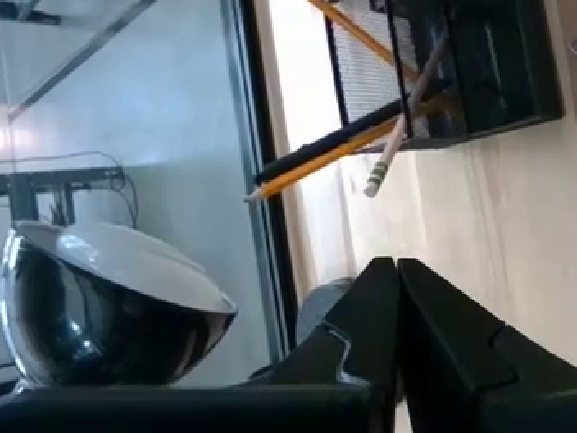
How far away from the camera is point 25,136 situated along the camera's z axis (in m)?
4.445

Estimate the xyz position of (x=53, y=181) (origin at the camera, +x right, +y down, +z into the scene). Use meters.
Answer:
(-1.346, -0.210, 3.250)

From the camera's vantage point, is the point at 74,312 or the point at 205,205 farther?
the point at 205,205

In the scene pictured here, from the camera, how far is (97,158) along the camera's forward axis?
344.9 centimetres

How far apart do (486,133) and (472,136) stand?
1.1 cm

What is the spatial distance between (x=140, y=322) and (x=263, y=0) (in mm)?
403

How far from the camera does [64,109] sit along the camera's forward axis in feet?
12.479

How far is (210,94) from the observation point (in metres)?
2.350

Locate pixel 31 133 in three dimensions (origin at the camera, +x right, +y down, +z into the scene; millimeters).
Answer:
(-1955, -646, 4323)

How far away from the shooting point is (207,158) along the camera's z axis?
243.7cm

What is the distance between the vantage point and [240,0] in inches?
22.34

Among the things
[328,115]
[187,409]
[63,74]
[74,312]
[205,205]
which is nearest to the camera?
[187,409]

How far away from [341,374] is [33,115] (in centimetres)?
468.3

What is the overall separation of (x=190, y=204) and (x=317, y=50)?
215.0cm

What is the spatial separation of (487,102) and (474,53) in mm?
39

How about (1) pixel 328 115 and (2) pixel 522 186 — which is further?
(1) pixel 328 115

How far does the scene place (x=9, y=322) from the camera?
27.8cm

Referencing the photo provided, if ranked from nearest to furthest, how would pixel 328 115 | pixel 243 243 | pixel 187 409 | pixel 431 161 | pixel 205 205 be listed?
pixel 187 409 < pixel 431 161 < pixel 328 115 < pixel 243 243 < pixel 205 205

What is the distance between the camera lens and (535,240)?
348mm

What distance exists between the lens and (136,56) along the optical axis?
2873 mm

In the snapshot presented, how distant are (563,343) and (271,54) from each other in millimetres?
391

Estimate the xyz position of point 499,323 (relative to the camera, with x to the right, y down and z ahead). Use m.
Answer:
(0.030, 0.015, 0.072)

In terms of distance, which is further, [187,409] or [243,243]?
[243,243]
